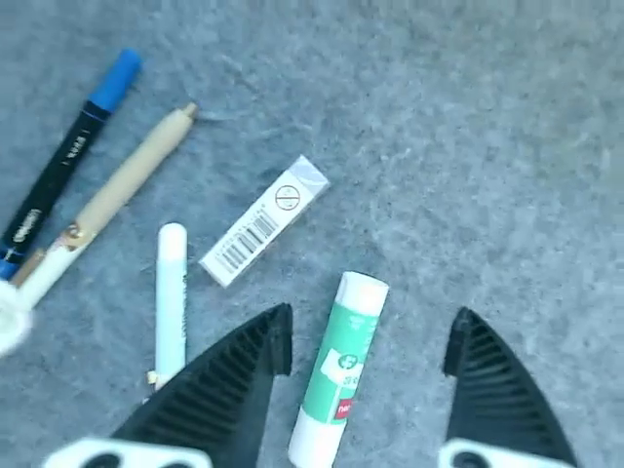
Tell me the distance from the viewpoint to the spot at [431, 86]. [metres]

0.19 m

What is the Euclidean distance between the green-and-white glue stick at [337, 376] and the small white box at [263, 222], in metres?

0.07 m

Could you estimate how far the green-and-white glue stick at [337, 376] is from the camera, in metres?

0.18 m

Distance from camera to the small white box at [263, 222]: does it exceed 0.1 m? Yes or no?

Yes

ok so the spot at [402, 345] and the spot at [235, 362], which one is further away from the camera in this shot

The spot at [402, 345]

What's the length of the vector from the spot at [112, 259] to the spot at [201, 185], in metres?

0.05 m

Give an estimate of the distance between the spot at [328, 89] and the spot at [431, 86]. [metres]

0.04 m

